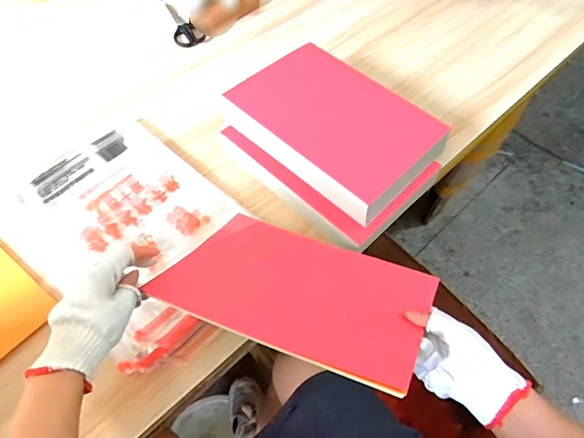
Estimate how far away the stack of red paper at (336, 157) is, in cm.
68.4
